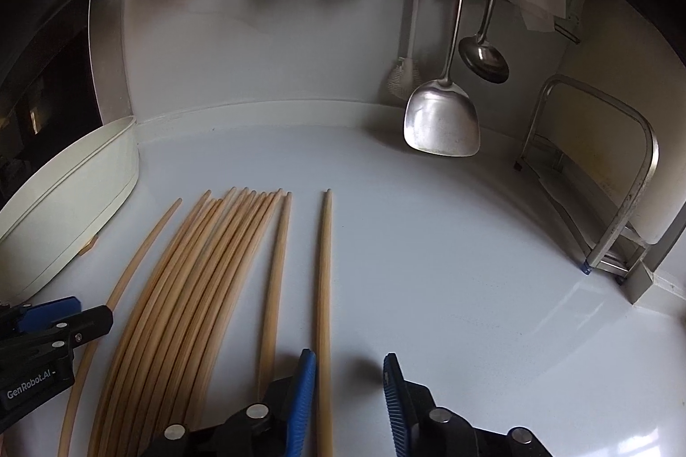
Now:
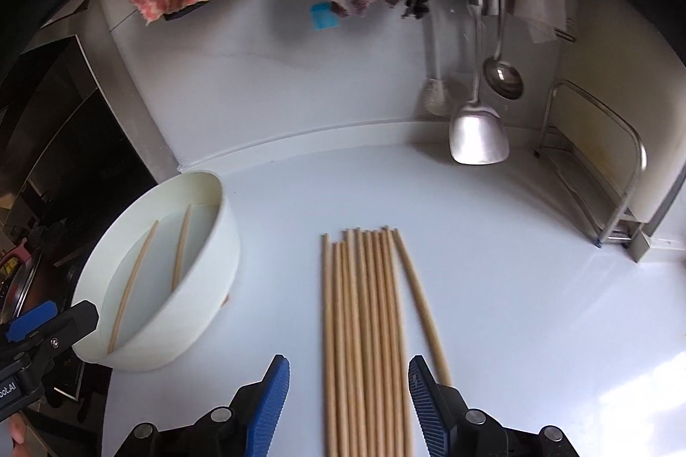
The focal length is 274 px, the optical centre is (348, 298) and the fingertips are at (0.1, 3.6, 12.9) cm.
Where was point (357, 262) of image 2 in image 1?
[221, 224]
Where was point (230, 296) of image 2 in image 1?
[94, 244]
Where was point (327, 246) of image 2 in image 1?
[201, 203]
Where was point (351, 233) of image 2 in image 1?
[235, 192]
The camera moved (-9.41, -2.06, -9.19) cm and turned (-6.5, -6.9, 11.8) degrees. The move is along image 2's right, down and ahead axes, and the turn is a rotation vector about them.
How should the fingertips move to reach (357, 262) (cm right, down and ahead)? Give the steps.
Match in image 1: (221, 224)
Lens distortion: too large to triangulate
Estimated depth ≈ 28.2 cm
Right of the camera = (x - centre x) * depth / focal length = (357 - 348) * 28.2 / 274 = 0.9 cm
Down from the camera = (y - centre y) * depth / focal length = (262 - 298) * 28.2 / 274 = -3.7 cm
Offset = (right, down, depth) - fingertips = (0.9, -3.7, 28.2) - (0.1, 3.6, 12.9) = (0.8, -7.3, 15.3) cm
Between the fingers? no
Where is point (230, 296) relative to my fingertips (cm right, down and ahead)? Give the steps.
Match in image 1: (94, 244)
Lens distortion: too large to triangulate
Estimated depth ≈ 28.9 cm
Right of the camera ≈ -13.4 cm
Down from the camera ≈ -0.2 cm
Offset = (right, down, depth) - fingertips = (-13.4, -0.2, 28.9) - (0.1, 3.6, 12.9) = (-13.5, -3.8, 16.0) cm
Between the fingers? no
